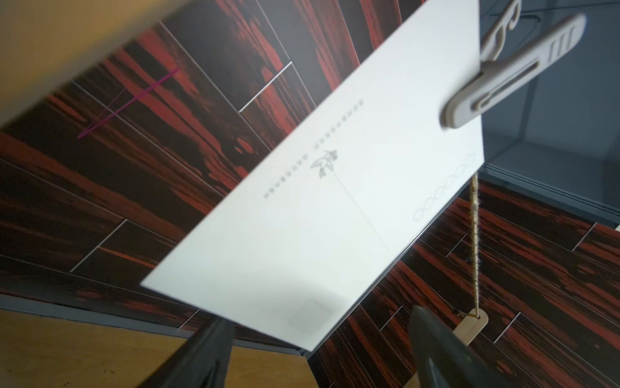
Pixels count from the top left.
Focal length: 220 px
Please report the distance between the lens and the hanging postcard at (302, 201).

0.089 meters

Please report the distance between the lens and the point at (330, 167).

0.089 meters

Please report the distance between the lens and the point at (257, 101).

0.327 meters

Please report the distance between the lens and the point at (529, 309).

0.590 meters

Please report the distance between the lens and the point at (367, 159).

0.096 meters

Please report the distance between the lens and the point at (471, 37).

0.090 meters

